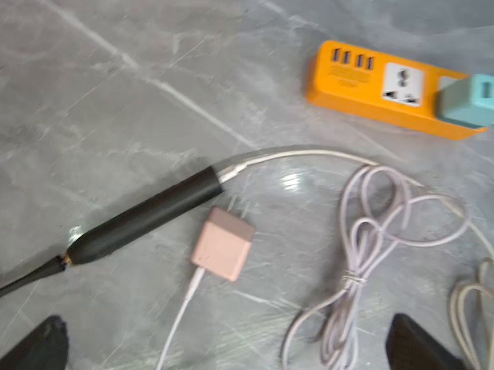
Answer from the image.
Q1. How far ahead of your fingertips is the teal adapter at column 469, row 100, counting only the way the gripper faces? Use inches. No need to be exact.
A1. 7

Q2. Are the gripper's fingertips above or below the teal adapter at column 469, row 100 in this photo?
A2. below

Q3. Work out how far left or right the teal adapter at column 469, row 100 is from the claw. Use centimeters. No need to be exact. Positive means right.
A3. 18

